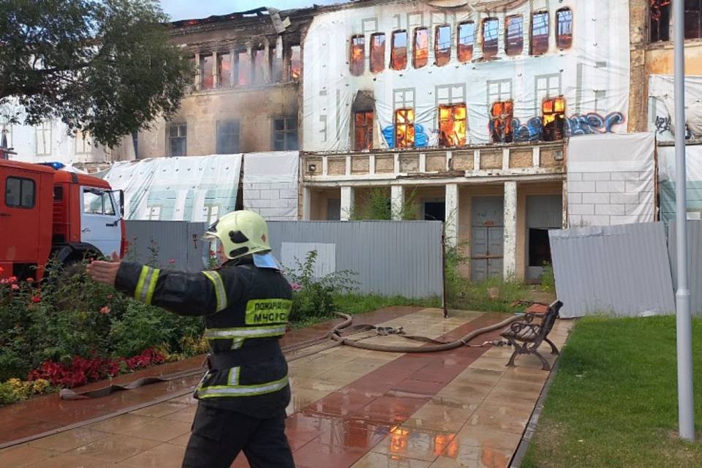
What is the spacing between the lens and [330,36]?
2550 cm

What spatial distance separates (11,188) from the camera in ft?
33.0

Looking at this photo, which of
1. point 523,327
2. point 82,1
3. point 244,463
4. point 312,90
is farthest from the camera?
point 312,90

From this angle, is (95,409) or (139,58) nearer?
(95,409)

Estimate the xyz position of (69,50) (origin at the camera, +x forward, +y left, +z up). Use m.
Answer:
(13.48, 6.51, 4.24)

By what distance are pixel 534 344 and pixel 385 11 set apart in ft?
65.1

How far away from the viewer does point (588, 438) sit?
4871 mm

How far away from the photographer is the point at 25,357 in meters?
6.44

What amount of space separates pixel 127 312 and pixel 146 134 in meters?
23.8

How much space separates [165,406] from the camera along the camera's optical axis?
5734 mm

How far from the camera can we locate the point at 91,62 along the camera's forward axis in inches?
556

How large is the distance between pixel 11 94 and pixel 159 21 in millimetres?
4245

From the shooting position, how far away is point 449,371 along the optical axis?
7.54m

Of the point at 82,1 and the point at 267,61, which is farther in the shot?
the point at 267,61

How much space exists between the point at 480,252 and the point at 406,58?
28.1 ft

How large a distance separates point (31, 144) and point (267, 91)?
44.5ft

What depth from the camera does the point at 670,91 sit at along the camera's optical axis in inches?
802

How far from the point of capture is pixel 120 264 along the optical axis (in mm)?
2678

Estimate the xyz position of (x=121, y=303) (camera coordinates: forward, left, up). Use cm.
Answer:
(776, 305, -92)

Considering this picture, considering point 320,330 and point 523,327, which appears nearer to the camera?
point 523,327

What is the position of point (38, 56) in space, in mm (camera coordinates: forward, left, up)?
(13375, 7176, 4071)

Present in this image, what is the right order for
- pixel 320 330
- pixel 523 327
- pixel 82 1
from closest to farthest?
pixel 523 327
pixel 320 330
pixel 82 1

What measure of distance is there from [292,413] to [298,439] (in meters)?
0.71
